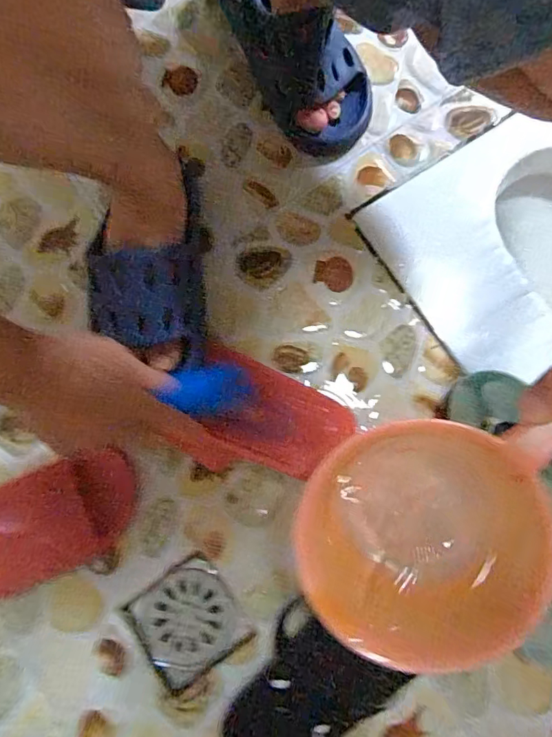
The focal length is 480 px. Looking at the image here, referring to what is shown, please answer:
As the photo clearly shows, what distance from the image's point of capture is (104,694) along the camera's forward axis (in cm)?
44.4

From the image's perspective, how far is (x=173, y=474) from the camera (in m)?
0.471

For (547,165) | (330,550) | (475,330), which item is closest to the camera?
(330,550)

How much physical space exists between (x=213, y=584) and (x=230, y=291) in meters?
0.297

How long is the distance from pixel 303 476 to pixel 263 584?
12.9 cm

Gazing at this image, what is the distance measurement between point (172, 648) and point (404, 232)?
1.600 ft

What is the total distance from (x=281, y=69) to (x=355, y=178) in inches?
5.62

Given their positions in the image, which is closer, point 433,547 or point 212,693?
point 433,547

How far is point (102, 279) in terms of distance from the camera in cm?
47.1

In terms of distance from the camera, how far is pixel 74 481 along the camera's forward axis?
1.542 feet

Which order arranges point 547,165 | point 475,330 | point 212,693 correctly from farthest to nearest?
point 547,165 > point 475,330 > point 212,693

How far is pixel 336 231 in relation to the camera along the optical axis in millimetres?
529

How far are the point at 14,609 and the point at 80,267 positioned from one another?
345 mm

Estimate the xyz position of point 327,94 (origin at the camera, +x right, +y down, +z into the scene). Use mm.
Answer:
(56, -300, 523)

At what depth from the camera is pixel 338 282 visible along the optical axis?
51.9 centimetres

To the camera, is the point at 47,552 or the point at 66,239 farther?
the point at 66,239

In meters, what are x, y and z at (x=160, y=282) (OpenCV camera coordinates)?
(-0.116, -0.086, 0.481)

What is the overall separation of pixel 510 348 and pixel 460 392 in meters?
0.074

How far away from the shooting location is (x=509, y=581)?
284mm

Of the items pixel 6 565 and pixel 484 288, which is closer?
pixel 6 565

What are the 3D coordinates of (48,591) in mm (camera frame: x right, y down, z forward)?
(-219, 214, 459)

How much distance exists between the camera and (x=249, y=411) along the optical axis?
0.457 metres

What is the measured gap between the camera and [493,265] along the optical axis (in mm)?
527
